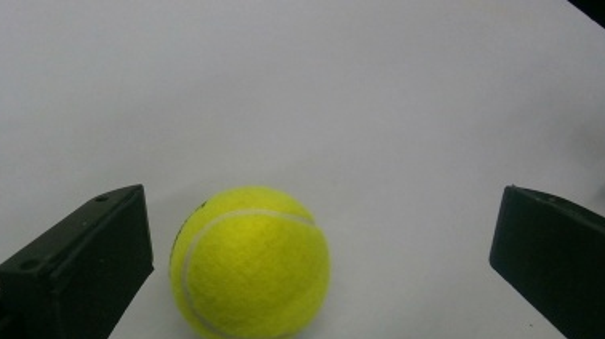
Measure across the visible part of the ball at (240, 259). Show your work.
Real size ~ 6.2 cm
Endpoints: (193, 212), (306, 325)
Size in pixels = sqrt((306 - 193)**2 + (325 - 212)**2) = 160 px
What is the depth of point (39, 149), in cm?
18.9
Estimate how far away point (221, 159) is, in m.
0.21
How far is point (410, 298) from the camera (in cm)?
19.3
